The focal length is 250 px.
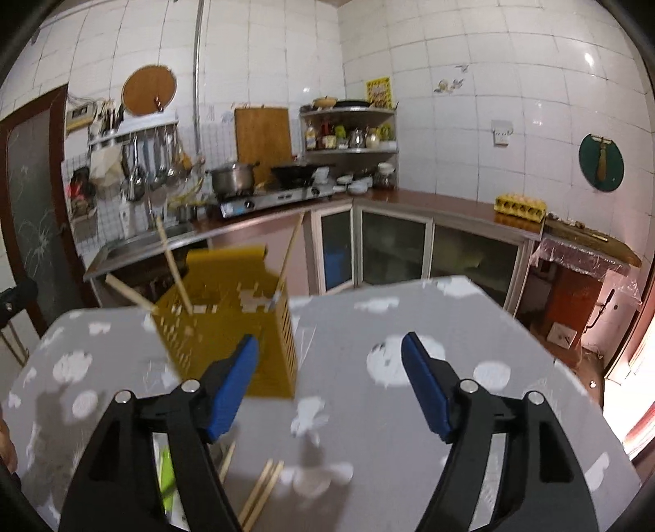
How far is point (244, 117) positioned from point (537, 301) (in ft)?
7.43

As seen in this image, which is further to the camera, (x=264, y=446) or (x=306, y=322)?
(x=306, y=322)

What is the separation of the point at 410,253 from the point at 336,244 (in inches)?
18.07

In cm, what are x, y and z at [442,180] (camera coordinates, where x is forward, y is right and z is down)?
(157.5, 80.2, -62.4)

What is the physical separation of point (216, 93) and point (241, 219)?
0.98 meters

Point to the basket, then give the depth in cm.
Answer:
[229,323], 22.8 cm

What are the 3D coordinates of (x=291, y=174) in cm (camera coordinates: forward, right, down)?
(141.7, -22.1, -56.0)

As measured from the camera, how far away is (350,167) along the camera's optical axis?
2.05 m

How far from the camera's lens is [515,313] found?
93.1cm

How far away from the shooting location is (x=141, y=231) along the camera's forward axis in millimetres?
1215

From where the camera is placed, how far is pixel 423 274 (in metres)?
1.31

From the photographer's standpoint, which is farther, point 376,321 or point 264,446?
point 376,321

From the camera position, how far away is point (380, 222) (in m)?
1.46

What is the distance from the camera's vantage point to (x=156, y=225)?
1.19m

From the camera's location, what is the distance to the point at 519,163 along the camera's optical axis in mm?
1108

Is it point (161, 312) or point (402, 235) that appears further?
point (402, 235)

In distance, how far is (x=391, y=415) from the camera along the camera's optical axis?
0.792 feet

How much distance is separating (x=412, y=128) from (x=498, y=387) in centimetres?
184.6
